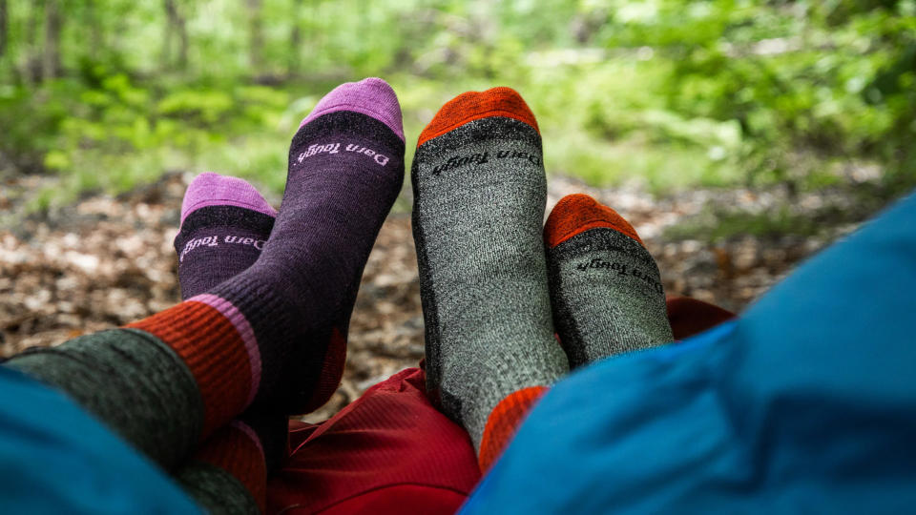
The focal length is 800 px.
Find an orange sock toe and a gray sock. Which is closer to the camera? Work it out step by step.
Orange sock toe: pixel (478, 111), depth ≈ 72.0 cm
Gray sock: pixel (483, 257), depth ≈ 60.7 cm
Depths: 60.7 < 72.0
Closer to the camera: gray sock
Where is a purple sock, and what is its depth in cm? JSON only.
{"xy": [322, 241], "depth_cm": 58.5}
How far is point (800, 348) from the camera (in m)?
0.304
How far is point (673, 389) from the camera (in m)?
0.336
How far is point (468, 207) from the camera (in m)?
0.666
